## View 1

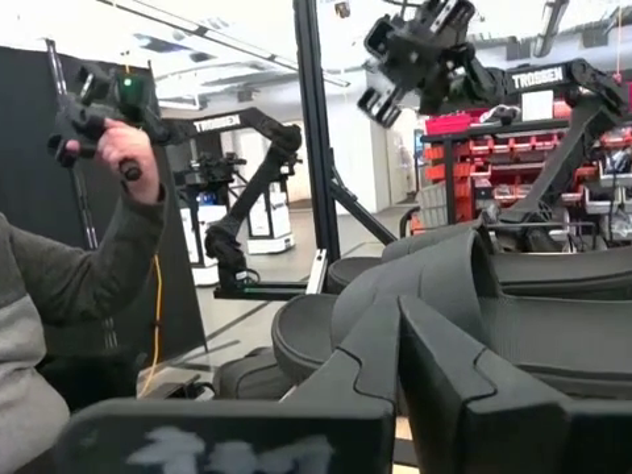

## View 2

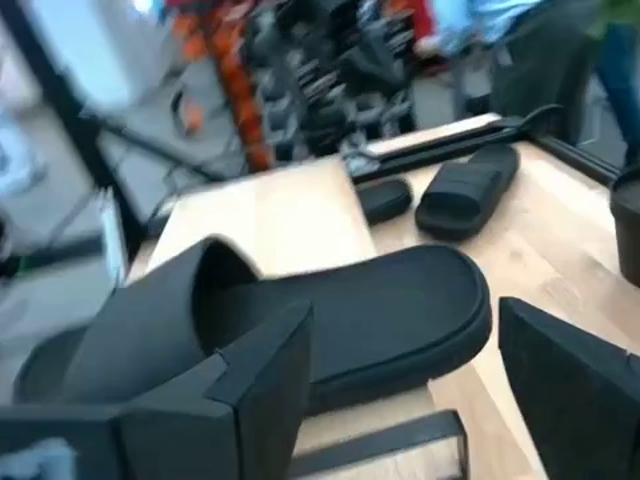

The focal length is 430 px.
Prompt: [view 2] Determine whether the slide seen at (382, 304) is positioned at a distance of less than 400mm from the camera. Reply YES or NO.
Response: YES

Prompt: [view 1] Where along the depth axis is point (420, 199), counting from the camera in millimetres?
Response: 2783mm

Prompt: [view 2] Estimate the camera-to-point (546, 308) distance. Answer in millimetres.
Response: 412mm

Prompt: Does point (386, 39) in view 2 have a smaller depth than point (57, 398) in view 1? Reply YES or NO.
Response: YES

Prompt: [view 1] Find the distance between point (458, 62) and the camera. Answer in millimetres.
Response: 573mm

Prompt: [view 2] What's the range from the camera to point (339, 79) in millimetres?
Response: 535mm

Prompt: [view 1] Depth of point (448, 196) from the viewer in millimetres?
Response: 2510mm

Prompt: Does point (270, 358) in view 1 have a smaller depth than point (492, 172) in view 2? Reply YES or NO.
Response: YES

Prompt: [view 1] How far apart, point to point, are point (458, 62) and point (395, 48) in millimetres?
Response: 134mm

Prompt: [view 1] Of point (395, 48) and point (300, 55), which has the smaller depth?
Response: point (395, 48)

